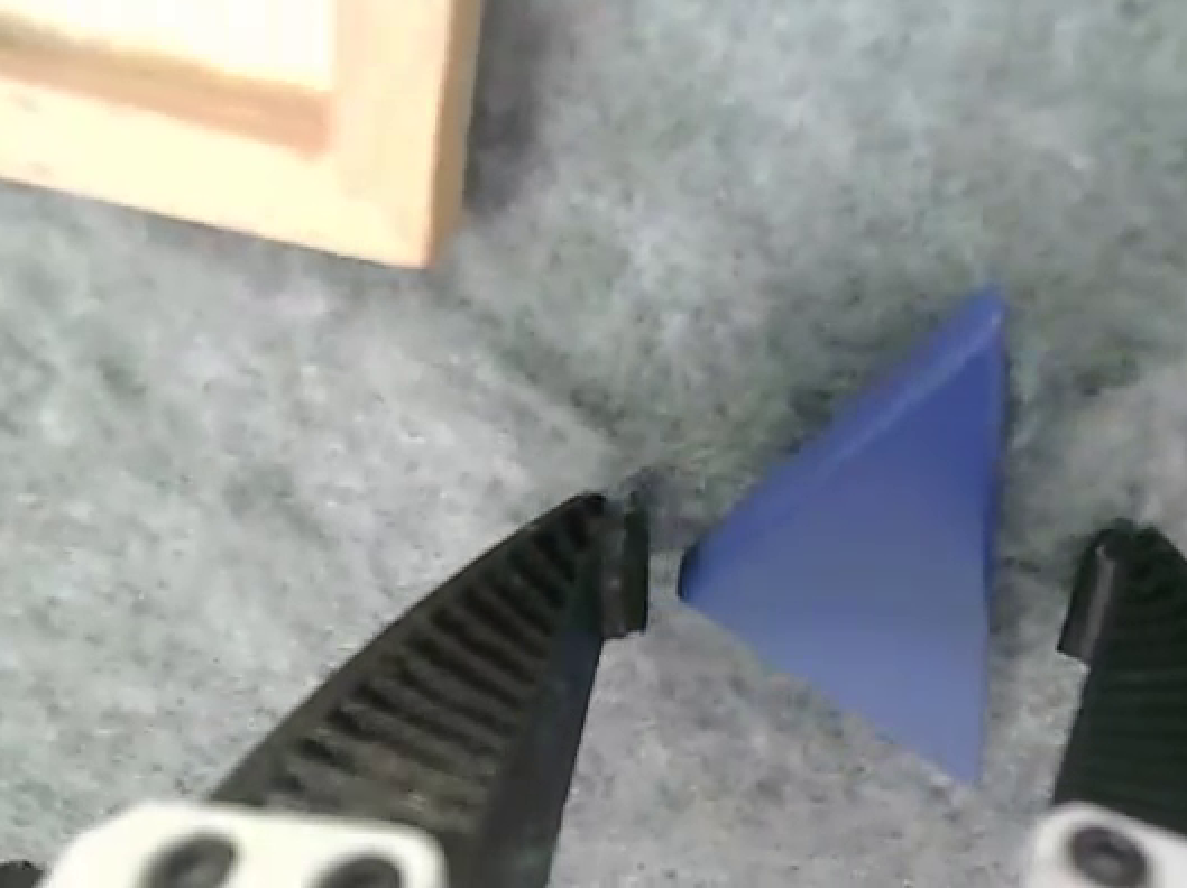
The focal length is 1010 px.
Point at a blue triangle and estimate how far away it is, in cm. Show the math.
Location: (853, 568)
Endpoints: (727, 519), (993, 536)
Span in the image = sqrt((993 - 727)^2 + (536 - 519)^2) = 267 px
Actual span: about 3.0 cm
Distance from the camera = focal length * actual span / span in the image = 1010 * 3.0 / 267 = 11.3 cm
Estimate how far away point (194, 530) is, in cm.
13.0
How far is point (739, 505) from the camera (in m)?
0.121
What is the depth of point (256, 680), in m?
0.144
